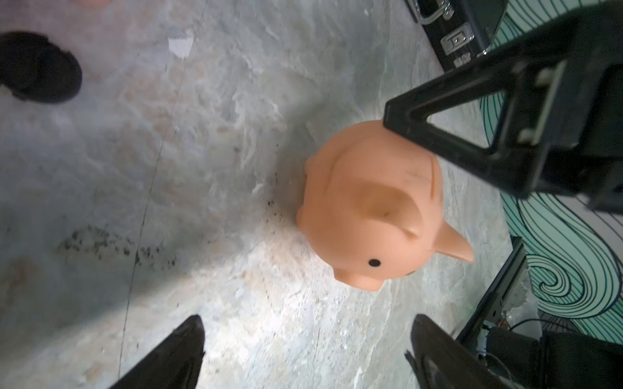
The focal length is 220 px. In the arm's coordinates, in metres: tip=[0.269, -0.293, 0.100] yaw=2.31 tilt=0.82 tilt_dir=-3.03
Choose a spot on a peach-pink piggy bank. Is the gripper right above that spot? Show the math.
Peach-pink piggy bank: at (371, 222)
Spot straight below the gripper: (244, 284)
Gap right in the image ≈ 0.046 m
Gap up in the image ≈ 0.042 m
Image right, in the arm's axes = (cos(yaw), sin(yaw)) = (cos(2.31), sin(2.31)) = (-0.674, 0.739)
Image up, in the arm's axes = (-sin(yaw), cos(yaw)) = (-0.739, -0.674)
Move = gap right * image right + gap up * image up = 0.046 * (-0.674, 0.739) + 0.042 * (-0.739, -0.674) = (-0.062, 0.006) m
New position = tip + move = (0.269, -0.293) + (-0.062, 0.006) = (0.207, -0.287) m
Distance to move = sqrt((-0.062)^2 + 0.006^2) = 0.062 m
Lined up (within 0.02 m)? 0.062 >= 0.02, so no
